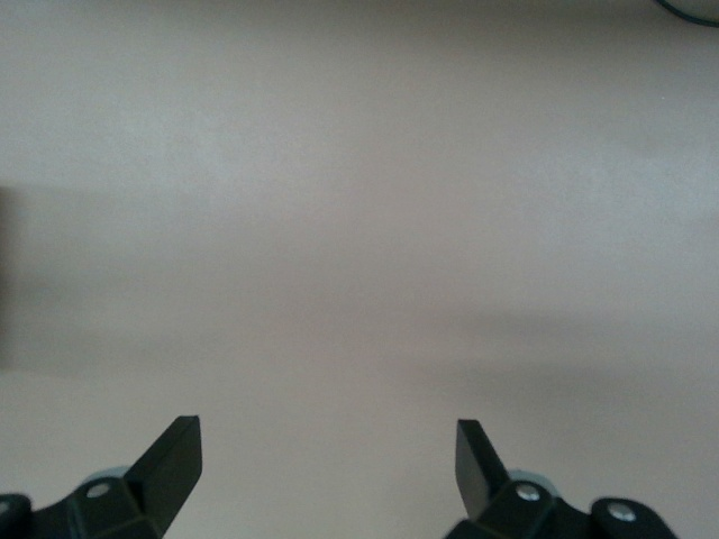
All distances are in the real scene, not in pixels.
The vector from pixel (93, 84) to pixel (371, 201) has a length of 37.4 cm.
By my estimate, pixel (33, 358) is 57.5 cm from the camera.
Pixel (619, 234) lies at roughly 54.2 cm from the camera.
